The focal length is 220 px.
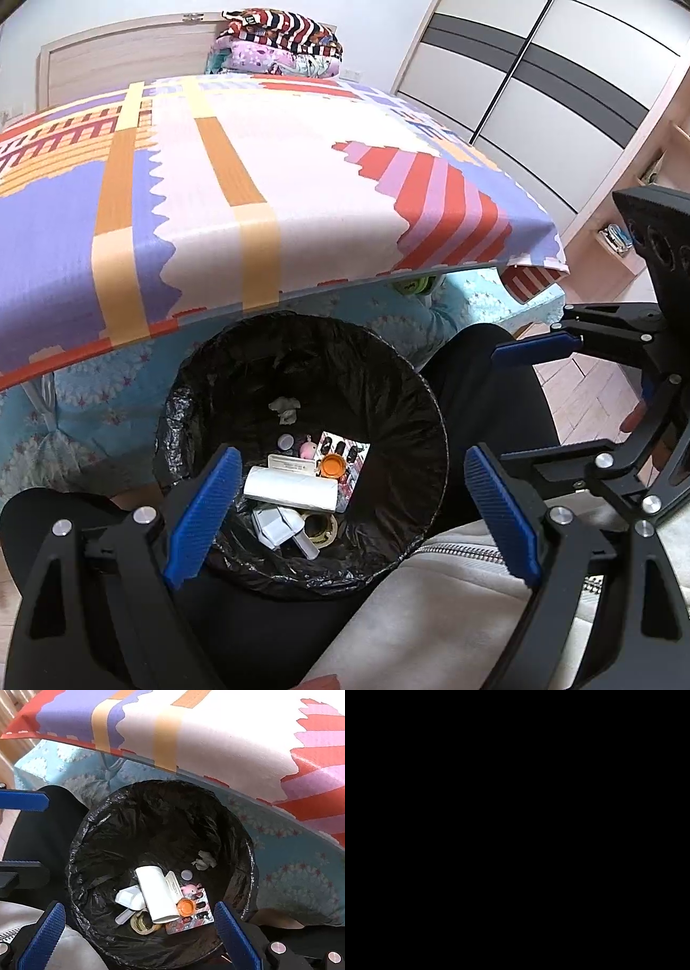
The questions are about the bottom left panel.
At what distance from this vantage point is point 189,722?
0.594 feet

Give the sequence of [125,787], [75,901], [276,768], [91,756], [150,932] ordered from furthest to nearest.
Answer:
[91,756] > [150,932] > [125,787] > [75,901] > [276,768]

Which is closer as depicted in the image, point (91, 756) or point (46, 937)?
point (46, 937)

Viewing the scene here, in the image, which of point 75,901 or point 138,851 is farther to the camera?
point 138,851

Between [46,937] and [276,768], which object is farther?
[276,768]

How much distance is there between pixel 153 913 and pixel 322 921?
0.338 m

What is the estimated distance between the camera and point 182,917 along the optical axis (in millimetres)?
339

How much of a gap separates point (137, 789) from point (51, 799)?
8.21 inches

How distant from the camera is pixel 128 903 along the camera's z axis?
0.337 m

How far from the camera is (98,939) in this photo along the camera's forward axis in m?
0.223

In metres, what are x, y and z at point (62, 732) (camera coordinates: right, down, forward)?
(-0.151, -0.144, 0.258)

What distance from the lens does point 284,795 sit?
0.170 meters

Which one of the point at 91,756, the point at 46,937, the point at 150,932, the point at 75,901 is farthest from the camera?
the point at 91,756

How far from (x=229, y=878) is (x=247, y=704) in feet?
0.795

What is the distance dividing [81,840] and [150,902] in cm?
14.7

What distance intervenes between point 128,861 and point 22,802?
0.249 metres

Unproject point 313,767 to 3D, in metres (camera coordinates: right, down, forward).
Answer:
(0.115, -0.052, 0.144)

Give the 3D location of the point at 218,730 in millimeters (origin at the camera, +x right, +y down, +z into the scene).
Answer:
(42, -87, 173)

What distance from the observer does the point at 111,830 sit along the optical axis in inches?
11.99

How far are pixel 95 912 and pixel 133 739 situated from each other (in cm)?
22.1

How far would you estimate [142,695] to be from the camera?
216 millimetres

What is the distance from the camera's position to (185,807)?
263 millimetres

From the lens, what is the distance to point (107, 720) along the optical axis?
211mm
